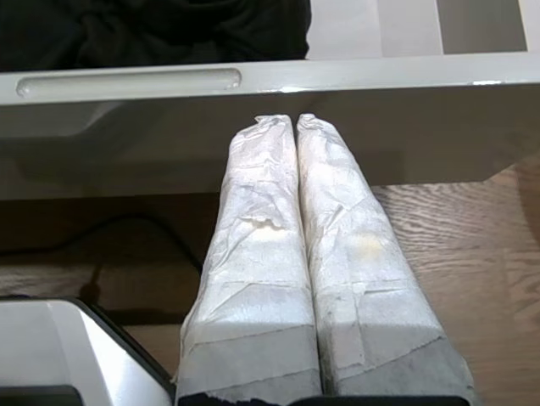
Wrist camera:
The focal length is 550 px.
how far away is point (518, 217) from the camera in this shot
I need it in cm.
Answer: 88.7
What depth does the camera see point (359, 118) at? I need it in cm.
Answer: 33.7
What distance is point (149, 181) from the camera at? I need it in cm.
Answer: 46.0
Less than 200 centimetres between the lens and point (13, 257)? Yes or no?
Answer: Yes.
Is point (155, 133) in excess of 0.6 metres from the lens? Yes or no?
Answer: No.
